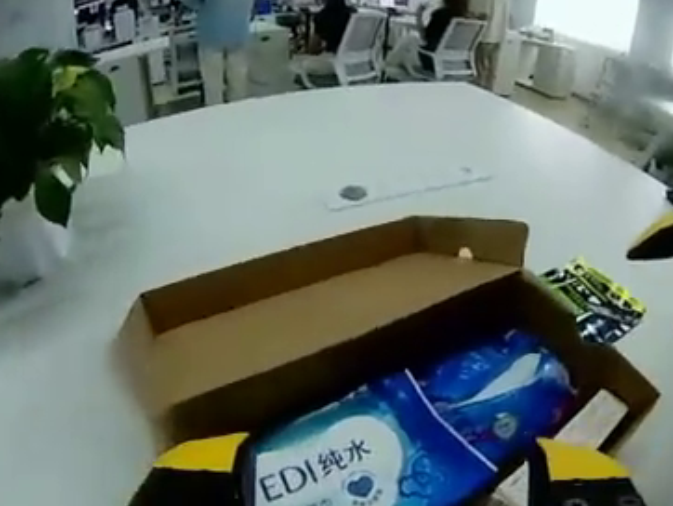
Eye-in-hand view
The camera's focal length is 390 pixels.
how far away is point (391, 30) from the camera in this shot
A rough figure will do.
About 133 inches from the camera.
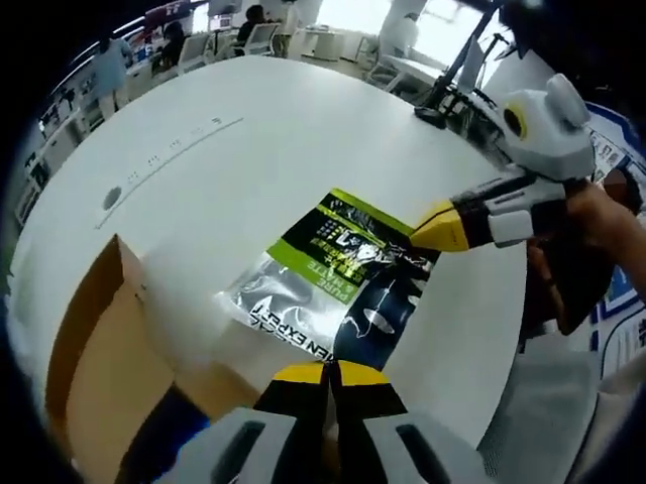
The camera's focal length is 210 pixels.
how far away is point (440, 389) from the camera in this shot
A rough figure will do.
About 7 inches from the camera.
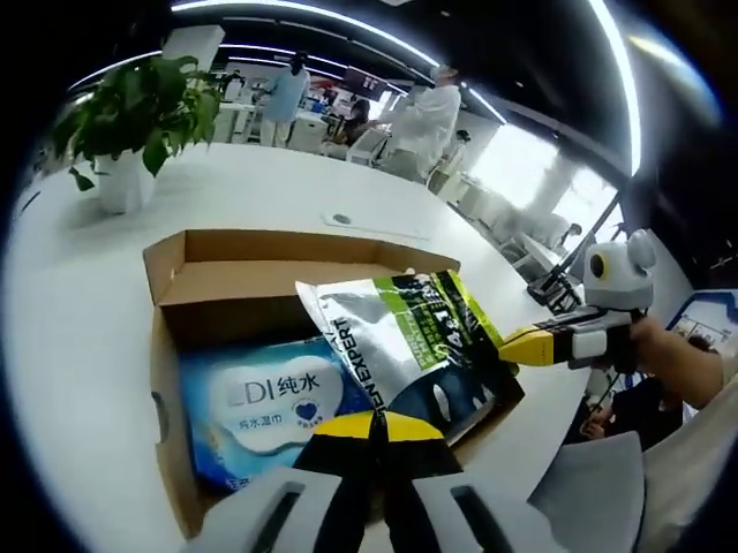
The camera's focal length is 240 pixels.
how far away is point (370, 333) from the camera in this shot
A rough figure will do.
About 6 inches from the camera.
